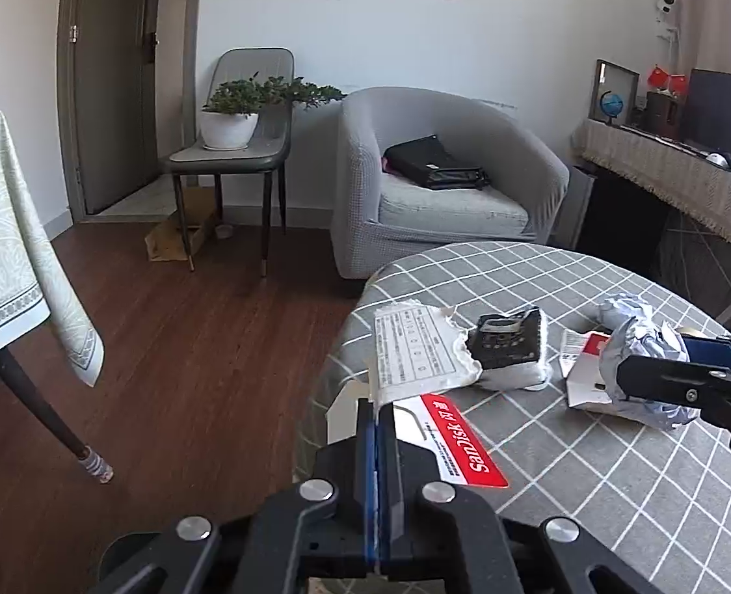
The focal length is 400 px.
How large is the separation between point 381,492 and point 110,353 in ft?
3.923

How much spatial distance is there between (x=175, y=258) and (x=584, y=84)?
1949mm

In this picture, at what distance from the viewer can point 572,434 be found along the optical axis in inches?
9.06

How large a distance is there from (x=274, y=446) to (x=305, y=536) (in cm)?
81.5

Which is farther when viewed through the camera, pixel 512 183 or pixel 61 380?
pixel 512 183

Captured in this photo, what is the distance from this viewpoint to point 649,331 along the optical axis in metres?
0.158

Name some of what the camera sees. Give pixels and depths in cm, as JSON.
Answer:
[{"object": "dark wood floor", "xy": [170, 347], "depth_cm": 105.3}]

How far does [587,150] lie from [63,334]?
6.278 ft

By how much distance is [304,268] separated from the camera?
149.5 centimetres

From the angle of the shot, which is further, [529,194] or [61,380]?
[529,194]

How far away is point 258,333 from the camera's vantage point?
3.768 ft

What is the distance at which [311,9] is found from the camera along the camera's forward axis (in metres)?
1.342

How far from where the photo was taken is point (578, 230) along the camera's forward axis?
1530mm

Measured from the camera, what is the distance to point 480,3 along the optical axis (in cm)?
129.8

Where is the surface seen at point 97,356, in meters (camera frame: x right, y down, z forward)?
(-0.421, 0.090, 0.522)

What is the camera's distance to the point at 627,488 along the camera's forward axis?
19.0 centimetres

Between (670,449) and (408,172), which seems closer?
(670,449)

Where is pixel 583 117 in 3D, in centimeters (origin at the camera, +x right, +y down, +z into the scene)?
(100.1, -84.2, 151.9)
